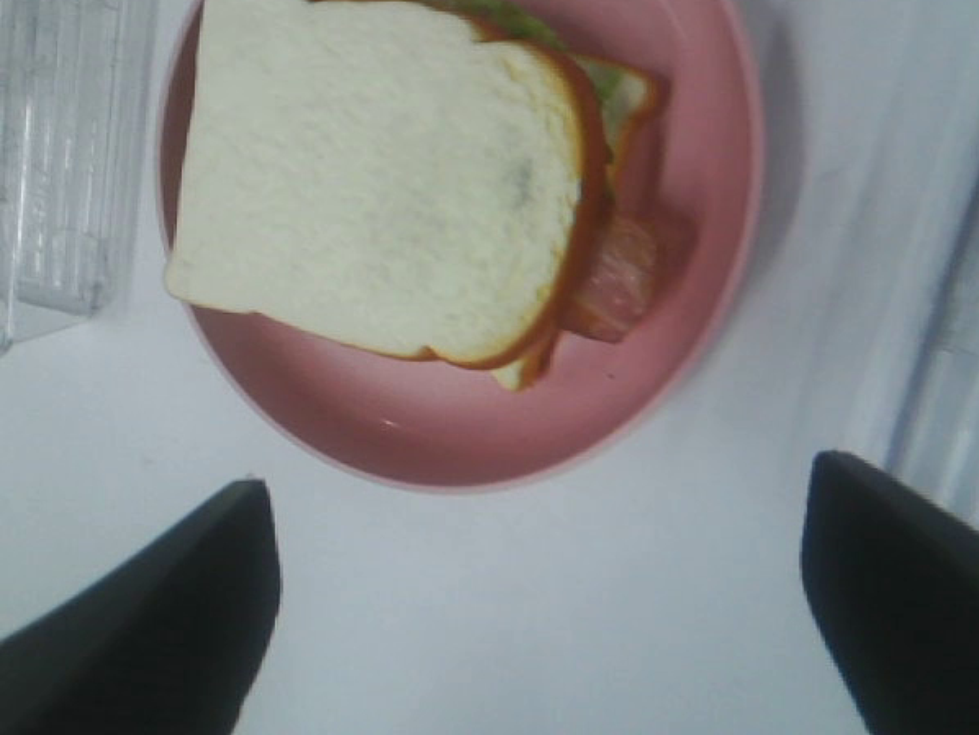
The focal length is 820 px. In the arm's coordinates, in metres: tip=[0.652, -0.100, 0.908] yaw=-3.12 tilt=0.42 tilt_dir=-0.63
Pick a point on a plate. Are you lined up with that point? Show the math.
Plate: at (401, 423)
Spot straight below the gripper: (661, 372)
Offset right in the image ≈ -0.094 m
Offset up in the image ≈ -0.028 m
Image right, in the arm's axes = (cos(yaw), sin(yaw)) = (cos(-3.12), sin(-3.12)) = (-1.000, -0.022)
Image up, in the arm's axes = (-sin(yaw), cos(yaw)) = (0.022, -1.000)
Move = offset right · image right + offset up · image up = -0.094 · (-1.000, -0.022) + (-0.028) · (0.022, -1.000) = (0.093, 0.030) m
Goal = tip + move = (0.652, -0.100) + (0.093, 0.030) = (0.745, -0.070) m
Distance to move = √(0.093² + 0.030²) = 0.098 m
Lined up (within 0.02 m)? 0.098 ≥ 0.02, so no
